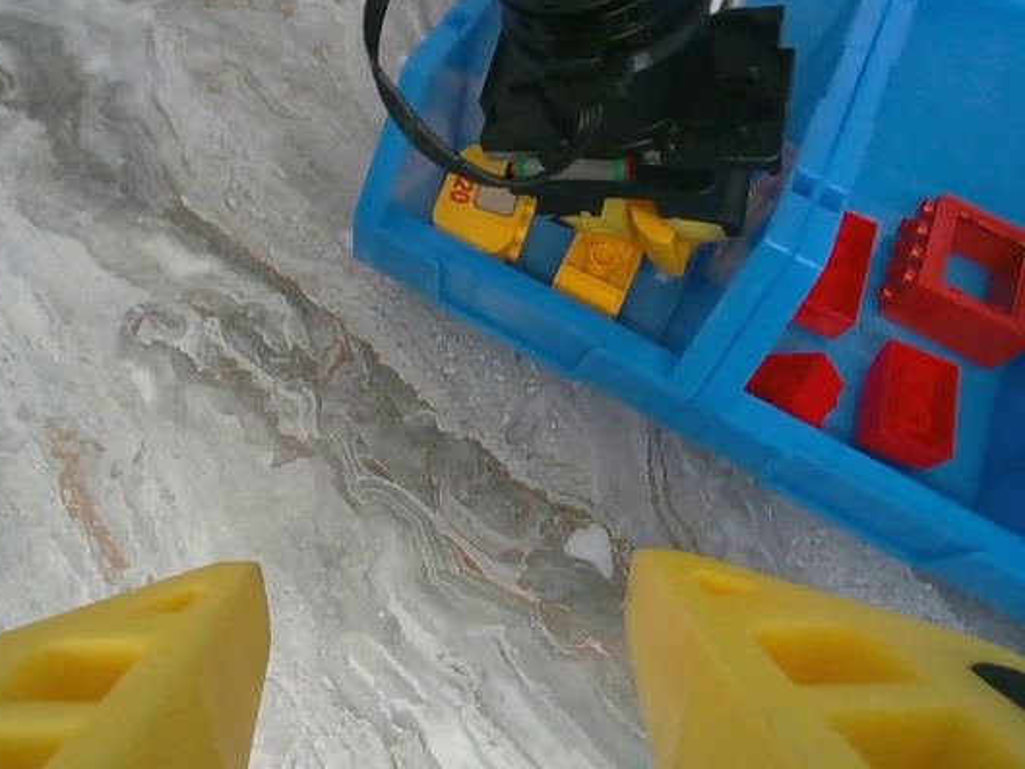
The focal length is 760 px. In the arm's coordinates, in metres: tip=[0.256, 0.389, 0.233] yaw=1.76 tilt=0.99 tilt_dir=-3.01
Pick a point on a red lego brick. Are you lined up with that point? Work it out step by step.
Red lego brick: pixel (989, 332)
Where the gripper would land if lowered vertically: (398, 704)
Gap right in the image ≈ 0.272 m
Gap up in the image ≈ 0.148 m
Image right, in the arm's axes = (cos(yaw), sin(yaw)) = (cos(1.76), sin(1.76)) = (-0.188, 0.982)
Image up, in the arm's axes = (-sin(yaw), cos(yaw)) = (-0.982, -0.188)
Move = gap right · image right + gap up · image up = 0.272 · (-0.188, 0.982) + 0.148 · (-0.982, -0.188) = (-0.196, 0.239) m
Goal = tip + move = (0.256, 0.389) + (-0.196, 0.239) = (0.060, 0.628) m
Length of the move = √((-0.196)² + 0.239²) = 0.309 m
Lined up (within 0.02 m)? 0.309 ≥ 0.02, so no
